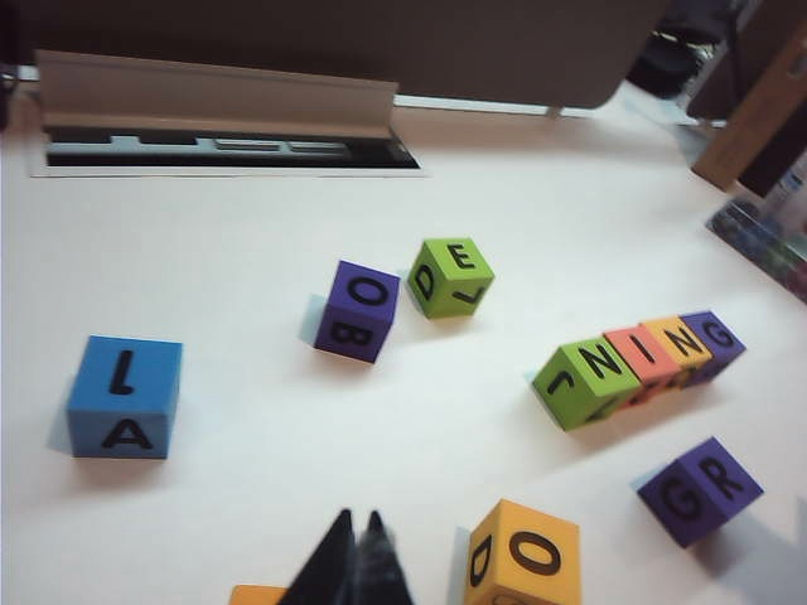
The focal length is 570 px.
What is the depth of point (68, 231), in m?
0.45
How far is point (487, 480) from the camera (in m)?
0.41
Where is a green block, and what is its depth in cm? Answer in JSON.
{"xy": [449, 280], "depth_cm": 47.3}
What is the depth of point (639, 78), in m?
1.17
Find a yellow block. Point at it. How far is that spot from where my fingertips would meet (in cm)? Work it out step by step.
Where the fingertips would meet: pixel (358, 533), depth: about 9.5 cm
Yellow block: pixel (525, 548), depth: about 32.2 cm
Forward = object depth - fingertip depth = 32.2 - 9.5 = 22.7 cm
Right of the fingertips: about 7.1 cm
Down from the fingertips: about 10.0 cm
Straight-line distance = sqrt(forward^2 + right^2 + down^2) = sqrt(22.7^2 + 7.1^2 + 10.0^2) = 25.8 cm
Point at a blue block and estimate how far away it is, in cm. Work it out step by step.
Position in the image: (121, 406)
Opposite edges: (117, 456), (128, 339)
Apparent span = sqrt((128 - 117)^2 + (456 - 339)^2) = 118 px
Real span: about 6.8 cm
Distance = focal length * real span / apparent span = 570 * 6.8 / 118 = 32.8 cm
